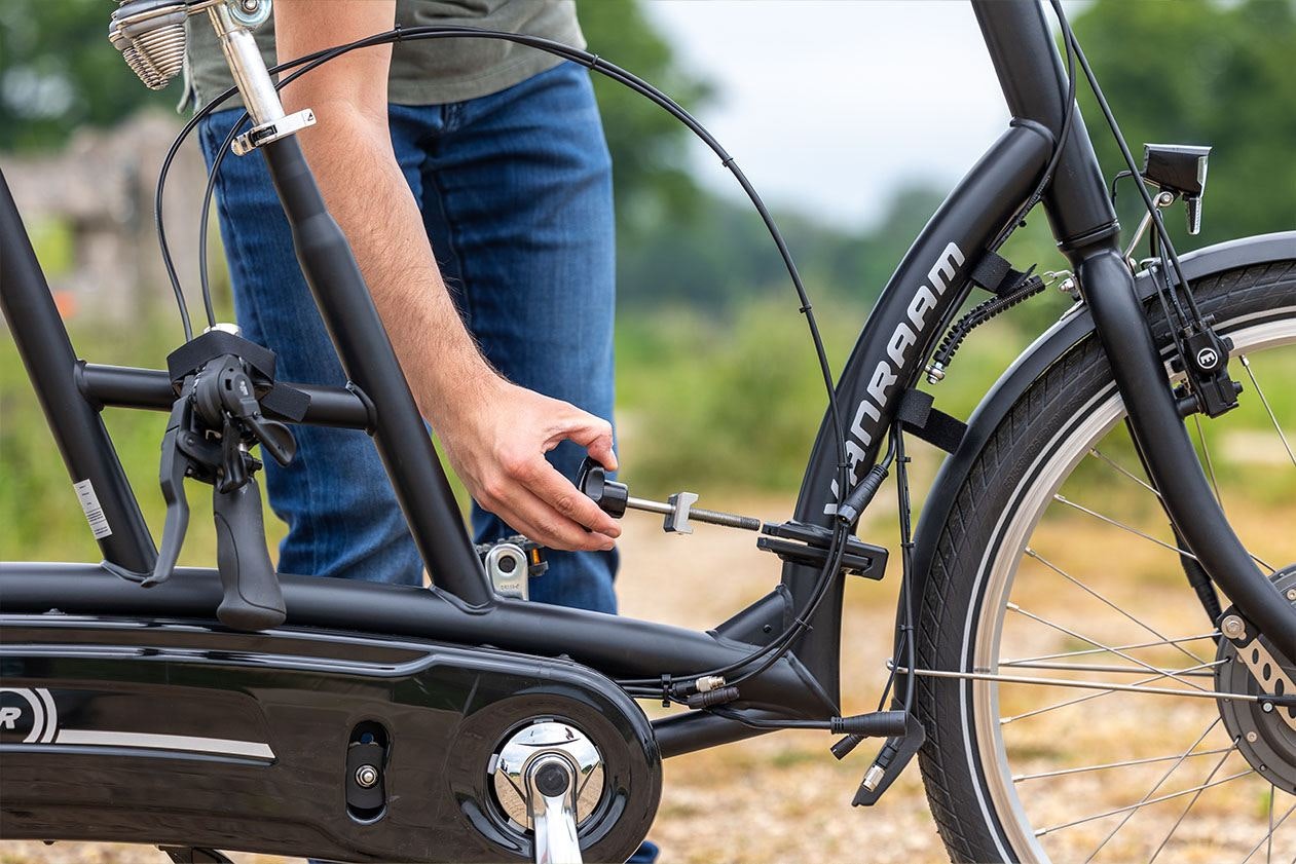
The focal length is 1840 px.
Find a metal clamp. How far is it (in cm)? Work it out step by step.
Pixel: (272, 130)
Edges: (231, 148), (313, 114)
Span in pixels = √((313 - 231)² + (148 - 114)²) = 89 px
True span ≈ 6.8 cm
Distance from the camera = focal length × true span / span in pixels = 1840 × 6.8 / 89 = 140.6 cm
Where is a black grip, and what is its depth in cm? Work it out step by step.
Pixel: (245, 562)
Edges: (234, 490), (256, 629)
Span in pixels = √((256 - 234)² + (629 - 490)²) = 141 px
True span ≈ 10.7 cm
Distance from the camera = focal length × true span / span in pixels = 1840 × 10.7 / 141 = 139.6 cm
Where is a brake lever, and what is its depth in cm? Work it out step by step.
Pixel: (174, 485)
Edges: (163, 580), (189, 376)
Span in pixels = √((189 - 163)² + (580 - 376)²) = 206 px
True span ≈ 15.5 cm
Distance from the camera = focal length × true span / span in pixels = 1840 × 15.5 / 206 = 138.4 cm
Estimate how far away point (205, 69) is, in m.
1.61
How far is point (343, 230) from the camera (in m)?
1.47
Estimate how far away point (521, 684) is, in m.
1.44
